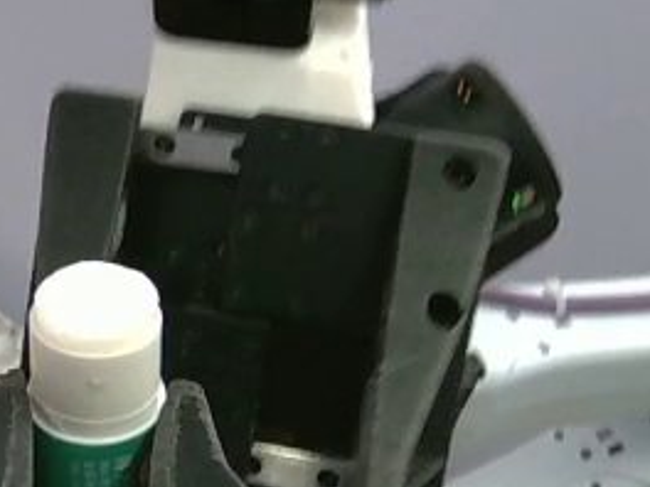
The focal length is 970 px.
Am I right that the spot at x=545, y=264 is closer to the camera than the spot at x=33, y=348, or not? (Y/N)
N
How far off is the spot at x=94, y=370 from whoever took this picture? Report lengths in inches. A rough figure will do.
5
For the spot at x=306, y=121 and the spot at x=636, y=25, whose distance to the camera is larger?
spot at x=636, y=25
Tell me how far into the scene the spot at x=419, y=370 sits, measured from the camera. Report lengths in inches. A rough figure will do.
8
